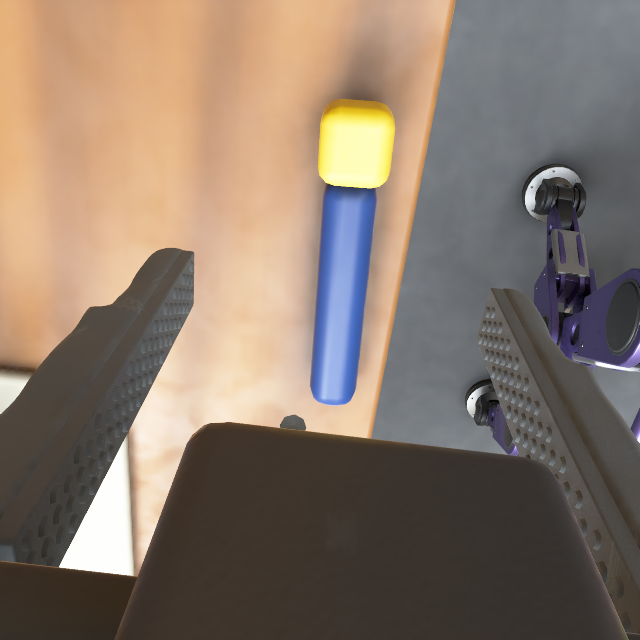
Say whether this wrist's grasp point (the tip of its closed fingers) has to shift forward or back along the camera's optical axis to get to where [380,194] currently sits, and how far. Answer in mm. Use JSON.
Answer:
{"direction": "forward", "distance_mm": 61}

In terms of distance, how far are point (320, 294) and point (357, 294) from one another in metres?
0.015

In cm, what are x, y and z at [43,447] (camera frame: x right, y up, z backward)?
(-4.1, -1.9, -9.0)

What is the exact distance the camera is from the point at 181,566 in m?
0.037

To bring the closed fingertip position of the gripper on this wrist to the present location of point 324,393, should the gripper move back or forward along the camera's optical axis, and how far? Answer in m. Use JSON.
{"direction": "forward", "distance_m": 0.084}

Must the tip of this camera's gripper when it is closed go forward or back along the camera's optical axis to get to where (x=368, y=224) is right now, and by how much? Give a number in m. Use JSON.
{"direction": "forward", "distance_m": 0.051}

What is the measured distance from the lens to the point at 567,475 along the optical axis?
0.343 feet

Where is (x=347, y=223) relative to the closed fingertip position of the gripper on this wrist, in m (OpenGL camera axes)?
(0.005, 0.028, -0.048)

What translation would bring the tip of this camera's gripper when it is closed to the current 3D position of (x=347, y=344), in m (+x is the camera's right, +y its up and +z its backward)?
(0.006, -0.016, -0.073)

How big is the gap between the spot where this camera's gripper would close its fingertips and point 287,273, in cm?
8.1

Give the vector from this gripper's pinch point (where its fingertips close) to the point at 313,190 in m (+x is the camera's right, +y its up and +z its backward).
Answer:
(-0.008, 0.043, -0.062)

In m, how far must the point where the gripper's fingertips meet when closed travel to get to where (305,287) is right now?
0.082

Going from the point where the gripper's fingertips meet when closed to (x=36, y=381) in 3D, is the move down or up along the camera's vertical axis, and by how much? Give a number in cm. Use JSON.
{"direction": "down", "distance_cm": 1.7}

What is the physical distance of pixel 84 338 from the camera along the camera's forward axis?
118 mm

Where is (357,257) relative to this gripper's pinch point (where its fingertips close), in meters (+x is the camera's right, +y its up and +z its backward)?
(0.009, 0.016, -0.055)

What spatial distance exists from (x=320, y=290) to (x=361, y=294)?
16mm

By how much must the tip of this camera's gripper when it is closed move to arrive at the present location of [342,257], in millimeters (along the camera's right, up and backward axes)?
(3, 16, -55)

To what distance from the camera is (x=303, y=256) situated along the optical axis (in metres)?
0.243

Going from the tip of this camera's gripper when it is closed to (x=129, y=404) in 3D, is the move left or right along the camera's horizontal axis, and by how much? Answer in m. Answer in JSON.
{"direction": "left", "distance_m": 0.042}

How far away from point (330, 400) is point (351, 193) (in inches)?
3.51
